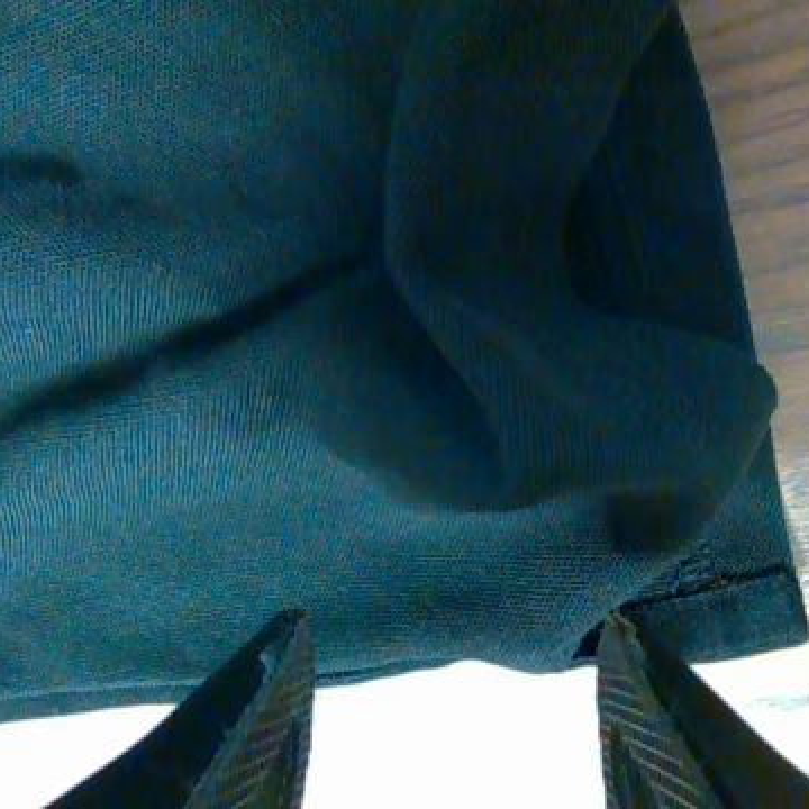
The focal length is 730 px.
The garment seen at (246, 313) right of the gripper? no
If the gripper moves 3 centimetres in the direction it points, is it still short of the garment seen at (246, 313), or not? yes
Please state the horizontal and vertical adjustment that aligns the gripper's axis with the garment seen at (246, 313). left by 3.6 centimetres, up by 3.3 centimetres
